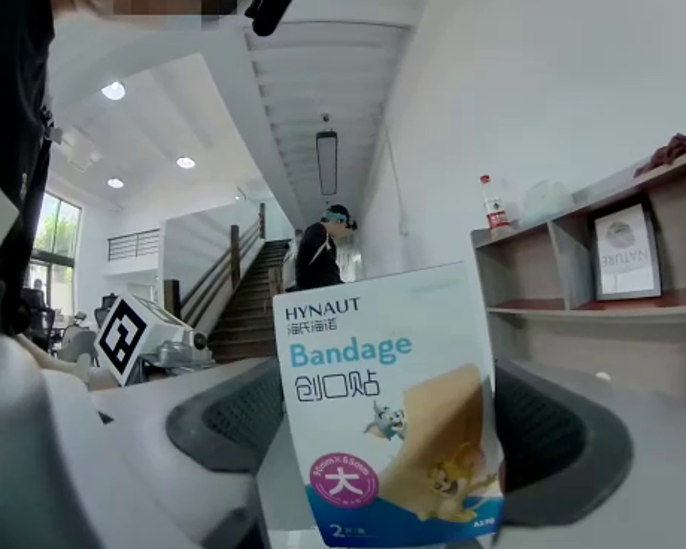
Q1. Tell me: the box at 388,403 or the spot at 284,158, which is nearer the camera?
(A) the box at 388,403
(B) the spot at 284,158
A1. (A) the box at 388,403

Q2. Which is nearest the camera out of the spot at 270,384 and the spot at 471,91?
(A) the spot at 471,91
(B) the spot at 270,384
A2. (B) the spot at 270,384

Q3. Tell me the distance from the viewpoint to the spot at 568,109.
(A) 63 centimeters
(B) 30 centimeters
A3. (B) 30 centimeters

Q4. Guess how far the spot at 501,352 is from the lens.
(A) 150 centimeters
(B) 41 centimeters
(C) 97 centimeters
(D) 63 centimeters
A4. (D) 63 centimeters

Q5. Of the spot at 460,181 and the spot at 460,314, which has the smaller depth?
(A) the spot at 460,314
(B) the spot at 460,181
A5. (A) the spot at 460,314

